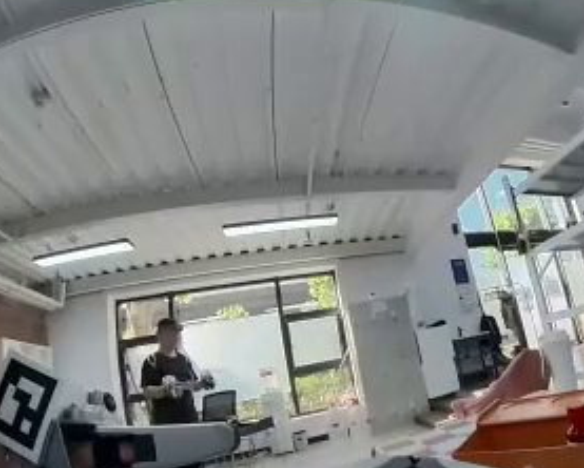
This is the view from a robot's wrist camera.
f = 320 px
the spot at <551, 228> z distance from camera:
545.3 cm
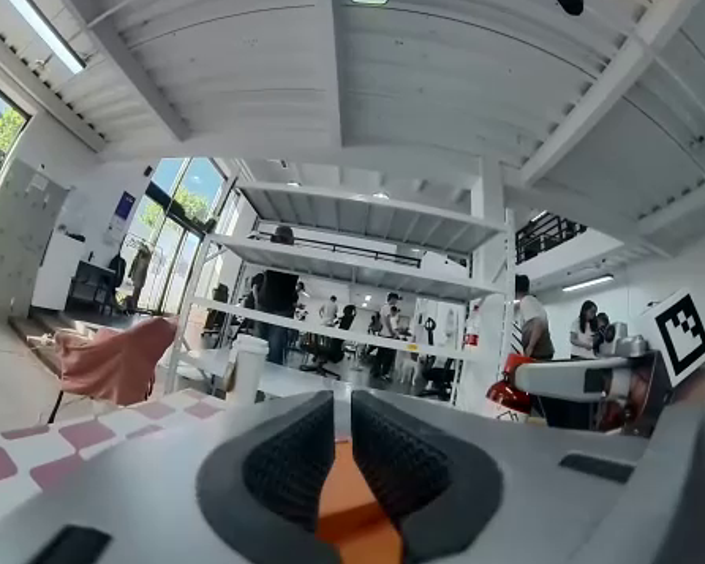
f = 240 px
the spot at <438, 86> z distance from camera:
149.2 cm
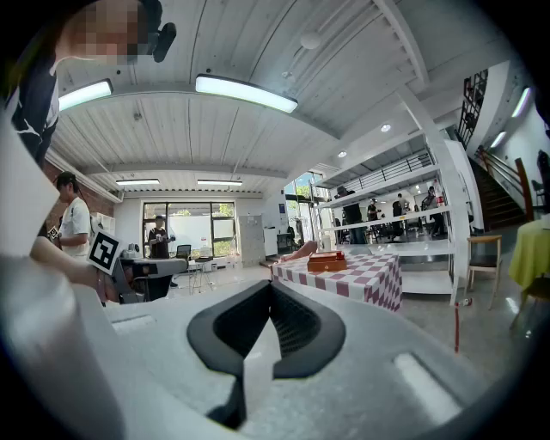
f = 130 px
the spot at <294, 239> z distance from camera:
568.4 cm
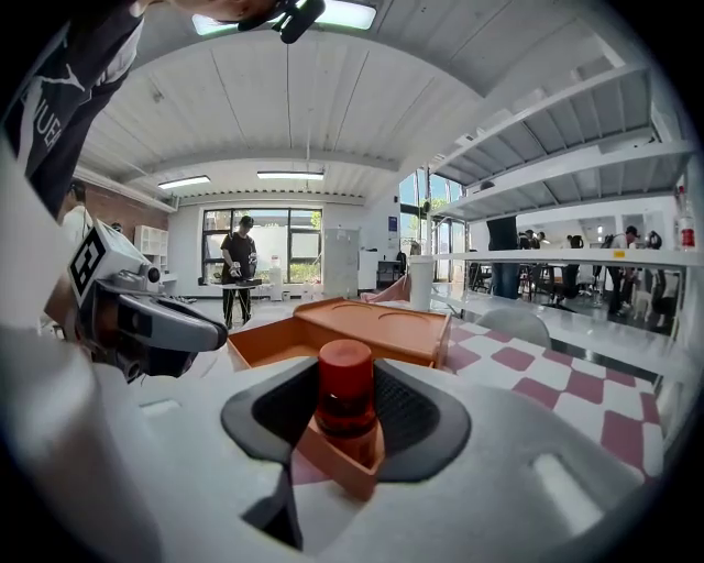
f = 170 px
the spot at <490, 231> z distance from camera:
148.4 cm
